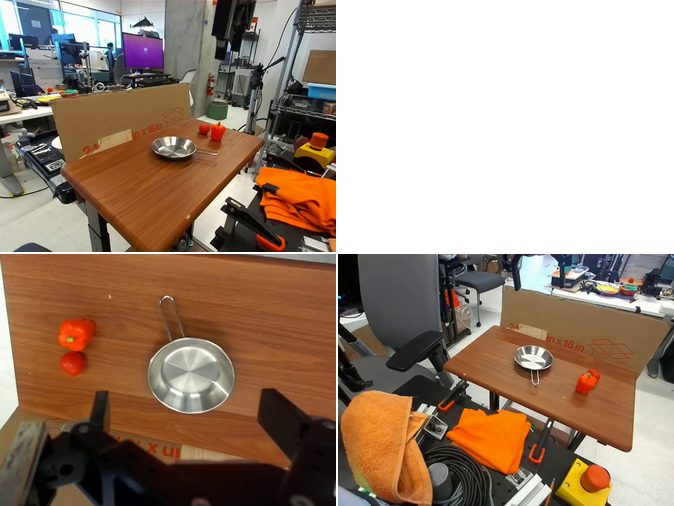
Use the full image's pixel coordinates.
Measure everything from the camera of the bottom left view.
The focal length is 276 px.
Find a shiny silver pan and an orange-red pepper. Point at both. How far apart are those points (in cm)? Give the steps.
Shiny silver pan: pixel (190, 376), depth ≈ 45.9 cm
Orange-red pepper: pixel (75, 333), depth ≈ 40.8 cm
Difference across the image ≈ 19.0 cm
Depth difference = 45.9 - 40.8 = 5.1 cm
Total distance = sqrt(difference across the image^2 + depth difference^2) = sqrt(19.0^2 + 5.1^2) = 19.7 cm
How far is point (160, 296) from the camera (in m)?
0.420
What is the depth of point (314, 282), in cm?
37.0
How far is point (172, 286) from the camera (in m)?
0.409
